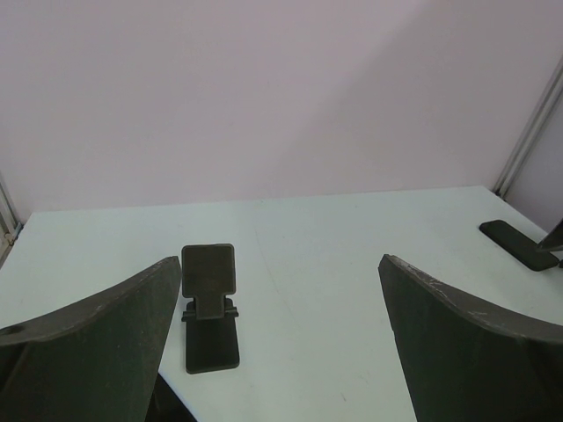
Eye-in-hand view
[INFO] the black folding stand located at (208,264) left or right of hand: Left.
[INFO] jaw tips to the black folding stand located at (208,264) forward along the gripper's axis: 151 mm.
